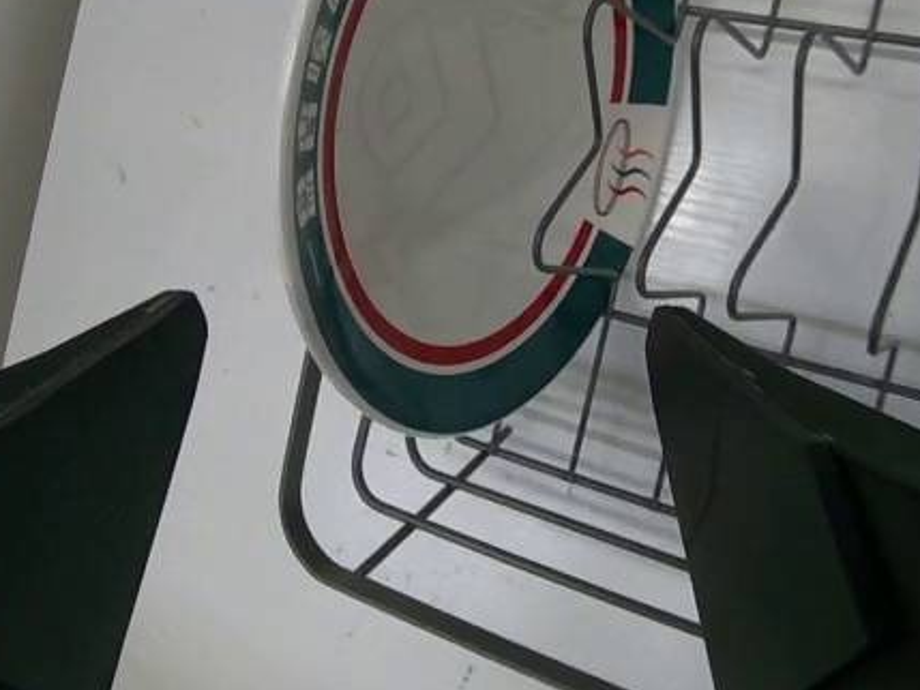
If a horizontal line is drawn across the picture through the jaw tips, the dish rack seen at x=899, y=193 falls above it.
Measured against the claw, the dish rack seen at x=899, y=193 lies right.
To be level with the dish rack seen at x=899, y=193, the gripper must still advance 108 mm.
